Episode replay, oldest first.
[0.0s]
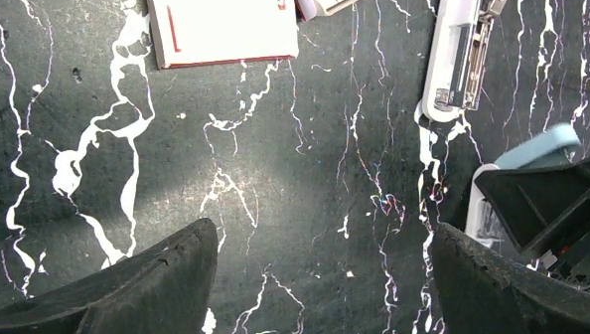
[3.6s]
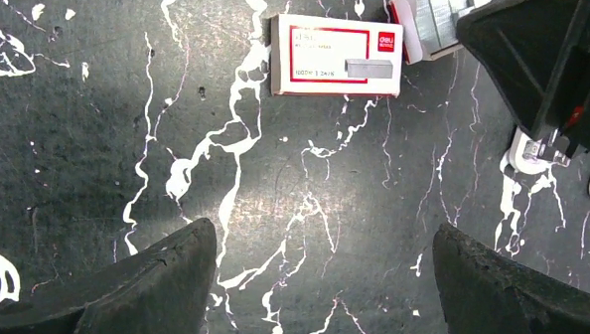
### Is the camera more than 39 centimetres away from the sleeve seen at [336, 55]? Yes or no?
No.

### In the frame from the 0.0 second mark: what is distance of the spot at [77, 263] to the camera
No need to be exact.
Approx. 21 centimetres.

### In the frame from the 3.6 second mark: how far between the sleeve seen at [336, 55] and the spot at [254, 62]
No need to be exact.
Approx. 4 centimetres.

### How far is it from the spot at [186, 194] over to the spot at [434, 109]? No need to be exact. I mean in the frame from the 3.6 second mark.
Approx. 15 centimetres.

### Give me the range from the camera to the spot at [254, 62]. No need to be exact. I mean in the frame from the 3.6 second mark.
Approx. 22 centimetres.

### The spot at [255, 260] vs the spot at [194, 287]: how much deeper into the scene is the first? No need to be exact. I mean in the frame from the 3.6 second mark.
Approx. 11 centimetres.

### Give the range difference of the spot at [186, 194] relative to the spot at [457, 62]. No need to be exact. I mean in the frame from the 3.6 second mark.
Approx. -4 centimetres.

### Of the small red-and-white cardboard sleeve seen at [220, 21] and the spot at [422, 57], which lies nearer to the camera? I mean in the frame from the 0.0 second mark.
The small red-and-white cardboard sleeve seen at [220, 21].

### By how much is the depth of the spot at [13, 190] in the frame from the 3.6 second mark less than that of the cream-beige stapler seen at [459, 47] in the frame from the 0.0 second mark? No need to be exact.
7 centimetres.

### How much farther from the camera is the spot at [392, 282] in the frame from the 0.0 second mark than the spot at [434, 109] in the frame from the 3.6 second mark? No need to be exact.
5 centimetres.

